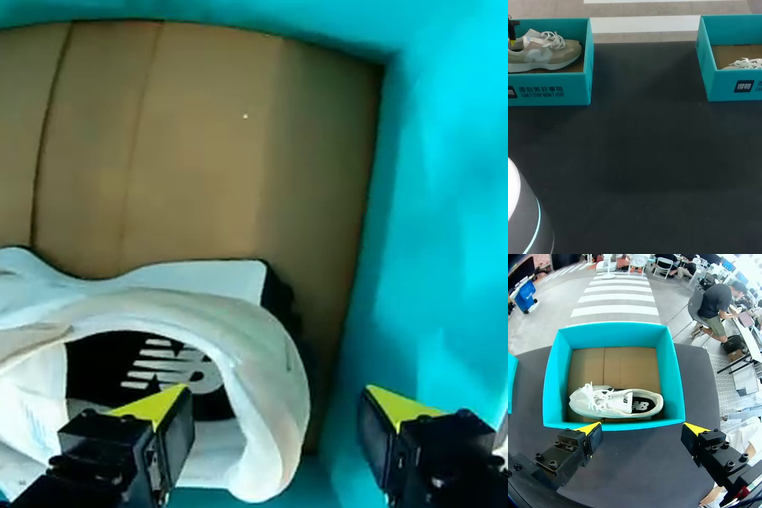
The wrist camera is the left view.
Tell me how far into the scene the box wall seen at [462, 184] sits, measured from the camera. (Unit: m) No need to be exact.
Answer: The camera is 0.11 m from the box wall seen at [462, 184].
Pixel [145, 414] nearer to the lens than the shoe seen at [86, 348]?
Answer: Yes.
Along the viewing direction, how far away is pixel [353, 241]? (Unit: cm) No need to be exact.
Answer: Its depth is about 21 cm.
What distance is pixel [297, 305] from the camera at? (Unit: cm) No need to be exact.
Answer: Maybe 21 cm.
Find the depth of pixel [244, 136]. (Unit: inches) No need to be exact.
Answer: Estimated at 8 in.
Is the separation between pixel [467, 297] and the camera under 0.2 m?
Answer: Yes.
